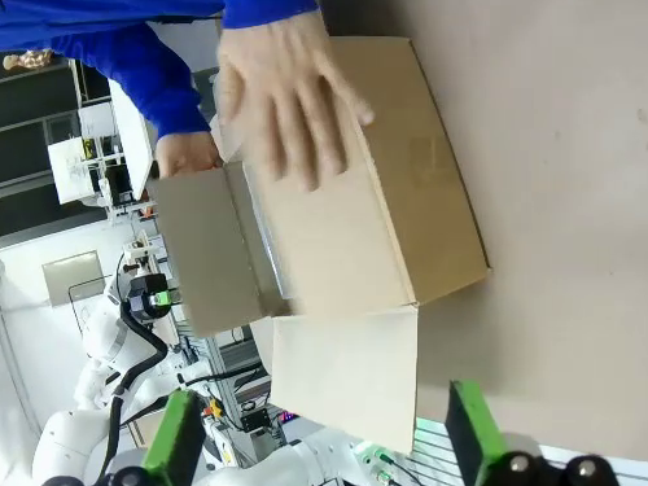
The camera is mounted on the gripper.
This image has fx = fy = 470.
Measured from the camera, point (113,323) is 90 cm away.
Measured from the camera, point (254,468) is 80 cm away.
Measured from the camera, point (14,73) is 542 cm away.
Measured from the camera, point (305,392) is 56 cm away.
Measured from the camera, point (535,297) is 39 cm away.
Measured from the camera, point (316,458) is 87 cm away.
